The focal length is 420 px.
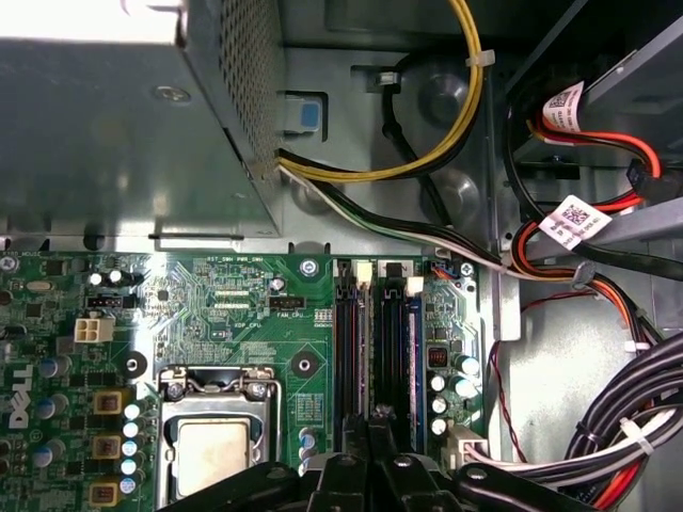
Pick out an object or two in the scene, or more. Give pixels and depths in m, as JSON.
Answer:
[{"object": "long black plastic slot strips", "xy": [354, 321], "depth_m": 0.187}]

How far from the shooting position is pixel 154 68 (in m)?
0.059

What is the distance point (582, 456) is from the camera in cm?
14.6

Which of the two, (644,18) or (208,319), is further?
(208,319)

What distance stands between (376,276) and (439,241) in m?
0.033

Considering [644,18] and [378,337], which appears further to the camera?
[378,337]

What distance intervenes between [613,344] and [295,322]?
0.163m

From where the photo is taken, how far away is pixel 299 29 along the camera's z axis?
7.95 inches

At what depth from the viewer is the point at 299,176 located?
0.606 ft

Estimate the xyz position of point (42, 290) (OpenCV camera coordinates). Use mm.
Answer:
(-131, 13, 184)

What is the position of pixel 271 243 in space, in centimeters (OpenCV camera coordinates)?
(-3.2, -0.9, 20.1)

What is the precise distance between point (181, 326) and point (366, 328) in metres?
0.082

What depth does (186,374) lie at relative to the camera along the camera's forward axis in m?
0.181

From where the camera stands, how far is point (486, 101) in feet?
0.706

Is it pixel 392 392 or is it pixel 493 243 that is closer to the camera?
pixel 392 392

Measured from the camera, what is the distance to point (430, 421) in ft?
0.586

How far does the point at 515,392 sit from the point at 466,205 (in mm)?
95

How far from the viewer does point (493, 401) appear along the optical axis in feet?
0.653
